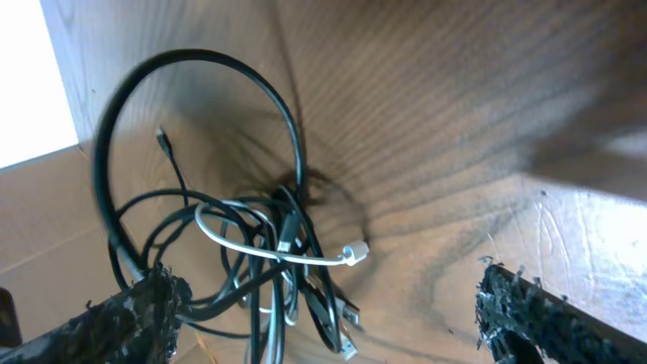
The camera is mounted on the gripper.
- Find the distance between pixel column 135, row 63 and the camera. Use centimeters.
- ~31.5 cm.
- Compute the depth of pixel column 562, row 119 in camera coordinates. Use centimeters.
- ~9.7 cm.
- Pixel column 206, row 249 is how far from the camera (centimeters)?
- ~42.8 cm.
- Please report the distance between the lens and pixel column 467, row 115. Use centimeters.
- ~11.7 cm.
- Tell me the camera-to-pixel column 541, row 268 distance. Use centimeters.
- ~12.3 cm.
